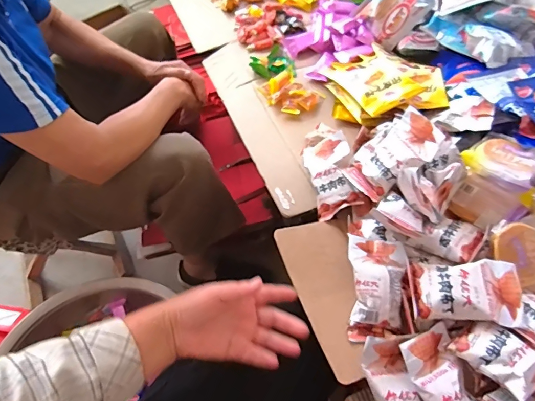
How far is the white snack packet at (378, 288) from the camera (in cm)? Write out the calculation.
Edges: (378, 239), (372, 328)
Real span ≈ 11.6 cm
Span in the image = √((378 − 372)² + (328 − 239)²) = 89 px
Focal length ≈ 390 px
Distance = focal length × real span / span in the image = 390 × 11.6 / 89 = 50.8 cm
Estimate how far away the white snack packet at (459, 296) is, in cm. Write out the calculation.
Edges: (410, 286), (522, 294)
Real span ≈ 13.6 cm
Span in the image = √((522 − 410)² + (294 − 286)²) = 112 px
Distance = focal length × real span / span in the image = 390 × 13.6 / 112 = 47.4 cm
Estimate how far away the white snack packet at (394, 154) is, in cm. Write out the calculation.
Edges: (352, 184), (432, 123)
Real span ≈ 14.9 cm
Span in the image = √((432 − 352)² + (184 − 123)²) = 101 px
Distance = focal length × real span / span in the image = 390 × 14.9 / 101 = 57.5 cm
